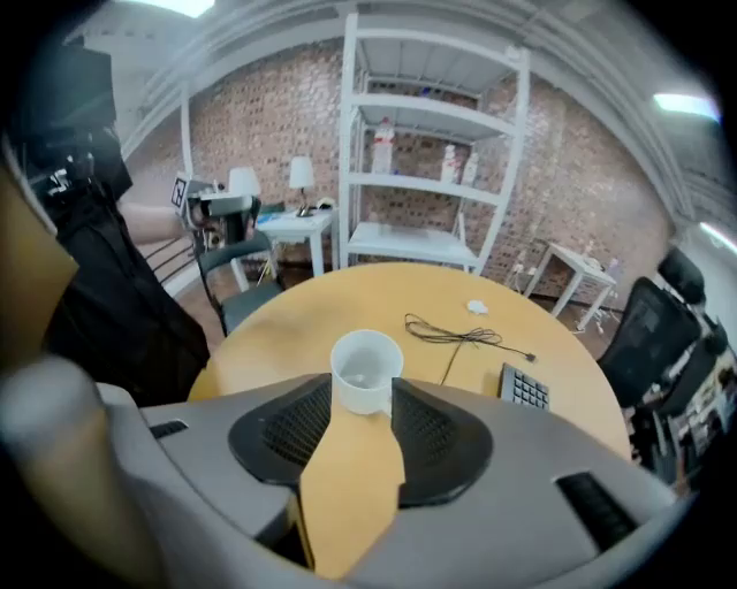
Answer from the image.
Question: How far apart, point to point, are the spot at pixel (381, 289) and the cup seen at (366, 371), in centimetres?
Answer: About 25.0 cm.

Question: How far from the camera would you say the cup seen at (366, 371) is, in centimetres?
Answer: Somewhere near 26.3 cm.

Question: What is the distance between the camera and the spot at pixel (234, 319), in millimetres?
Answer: It's about 755 mm away.

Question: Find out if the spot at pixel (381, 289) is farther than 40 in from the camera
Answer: No

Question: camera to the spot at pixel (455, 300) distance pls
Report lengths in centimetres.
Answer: I'd say 44.1 cm.

